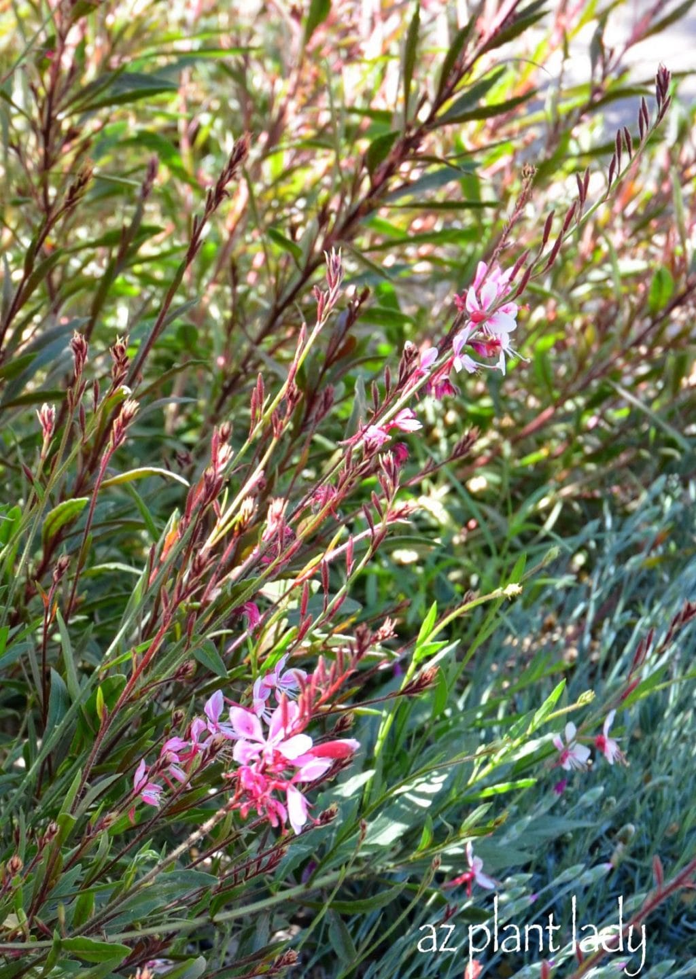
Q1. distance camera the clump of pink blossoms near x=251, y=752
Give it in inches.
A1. approx. 17.9 in

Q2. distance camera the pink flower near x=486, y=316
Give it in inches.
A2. approx. 20.3 in

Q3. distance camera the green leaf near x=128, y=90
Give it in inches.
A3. approx. 30.5 in

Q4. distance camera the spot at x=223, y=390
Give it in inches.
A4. approx. 30.1 in

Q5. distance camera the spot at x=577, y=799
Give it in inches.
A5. approx. 28.3 in

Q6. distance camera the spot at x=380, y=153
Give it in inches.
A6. approx. 28.5 in

